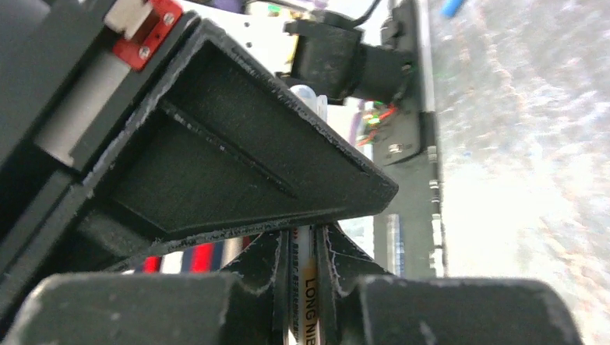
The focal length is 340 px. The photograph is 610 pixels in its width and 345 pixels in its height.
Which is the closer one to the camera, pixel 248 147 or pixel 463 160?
pixel 248 147

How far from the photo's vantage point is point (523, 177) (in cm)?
23.6

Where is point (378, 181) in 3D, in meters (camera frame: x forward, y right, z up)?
(0.115, 0.025, -0.003)

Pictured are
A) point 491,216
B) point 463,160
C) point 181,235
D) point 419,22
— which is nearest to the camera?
point 181,235

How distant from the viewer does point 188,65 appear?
0.08 meters

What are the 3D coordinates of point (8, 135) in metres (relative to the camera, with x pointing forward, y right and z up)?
(0.074, -0.065, 0.008)

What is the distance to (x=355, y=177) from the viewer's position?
4.41 inches

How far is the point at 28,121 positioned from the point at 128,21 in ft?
0.10

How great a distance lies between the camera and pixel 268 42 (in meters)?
0.31

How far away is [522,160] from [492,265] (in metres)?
0.08

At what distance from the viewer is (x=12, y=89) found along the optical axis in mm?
73

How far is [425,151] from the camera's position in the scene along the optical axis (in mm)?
337

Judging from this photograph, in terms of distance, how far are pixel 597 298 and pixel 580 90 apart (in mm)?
124

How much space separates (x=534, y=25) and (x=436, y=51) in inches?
4.21

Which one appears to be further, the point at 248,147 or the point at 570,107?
the point at 570,107

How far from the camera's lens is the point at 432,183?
32.3cm

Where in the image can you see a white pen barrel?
(307,297)

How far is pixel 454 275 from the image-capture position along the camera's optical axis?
287 millimetres
